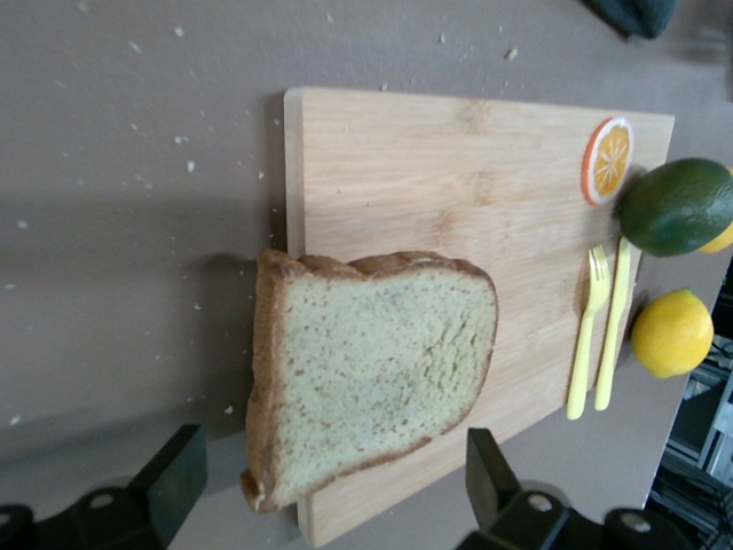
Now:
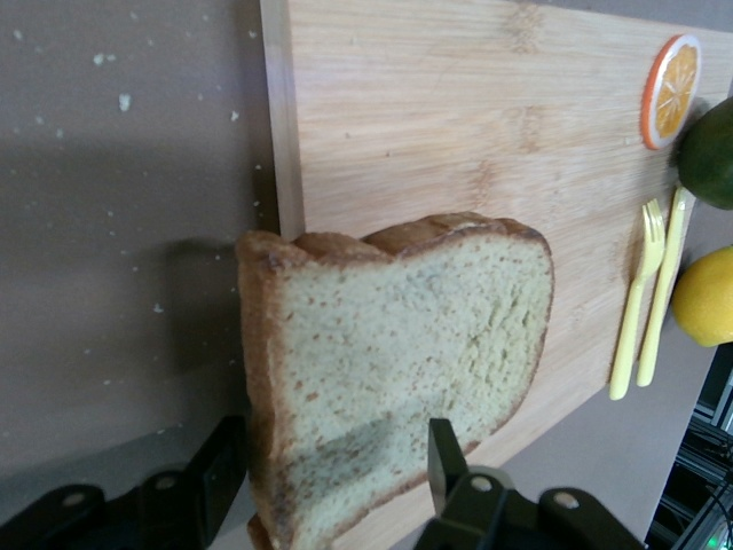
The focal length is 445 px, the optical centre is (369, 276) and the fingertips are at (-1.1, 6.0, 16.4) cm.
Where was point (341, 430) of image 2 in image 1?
[319, 404]
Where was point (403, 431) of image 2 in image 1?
[367, 415]
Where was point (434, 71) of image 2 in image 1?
[404, 148]
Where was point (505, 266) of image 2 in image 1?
[455, 294]
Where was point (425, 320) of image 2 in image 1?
[389, 327]
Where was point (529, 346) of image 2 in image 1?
[476, 363]
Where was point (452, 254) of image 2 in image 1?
[412, 280]
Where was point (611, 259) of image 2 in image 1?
[561, 293]
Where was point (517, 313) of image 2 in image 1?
[465, 333]
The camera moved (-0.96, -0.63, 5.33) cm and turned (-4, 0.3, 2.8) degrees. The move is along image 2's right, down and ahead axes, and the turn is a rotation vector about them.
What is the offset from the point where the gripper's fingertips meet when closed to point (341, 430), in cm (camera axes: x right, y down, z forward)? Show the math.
In image 1: (319, 404)
Lens distortion: small
Without the rotation = (319, 404) rotated by (4, -0.3, -2.8) degrees = (323, 373)
Parallax in y = 373 - 430 = -57 px
Pixels from centre = 373 - 276 = 97 px
Depth = (focal length × move down - pixels from centre × move ahead) / parallax = (445 × (-0.63) - 97 × 5.33) / (-57) = (-280.35 - 517.01) / (-57) = -797.36 / (-57) = 14.0 cm
Right of the camera = (x - centre x) × depth / focal length = (341 - 369) × 14.0 / 445 = -0.9 cm
Down from the camera = (y - centre y) × depth / focal length = (430 - 276) × 14.0 / 445 = 4.8 cm
From the fingertips = (right, down, depth) - fingertips = (-0.9, 4.8, 14.0) - (-1.1, 6.0, 16.4) = (0.2, -1.2, -2.4) cm
Between the fingers? maybe
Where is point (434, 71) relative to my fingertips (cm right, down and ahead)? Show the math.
In image 1: (404, 148)
Lens distortion: small
Without the rotation = (404, 148) rotated by (4, -0.3, -2.8) degrees = (395, 112)
Parallax in y = 112 - 71 = 41 px
Pixels from centre = 112 - 276 = -164 px
Depth = (focal length × move down - pixels from centre × move ahead) / parallax = (445 × (-0.63) - (-164) × 5.33) / 41 = (-280.35 - (-874.12)) / 41 = 593.77 / 41 = 14.5 cm
Right of the camera = (x - centre x) × depth / focal length = (434 - 369) × 14.5 / 445 = 2.1 cm
Down from the camera = (y - centre y) × depth / focal length = (71 - 276) × 14.5 / 445 = -6.7 cm
From the fingertips = (right, down, depth) - fingertips = (2.1, -6.7, 14.5) - (-1.1, 6.0, 16.4) = (3.2, -12.7, -1.9) cm
Between the fingers? no
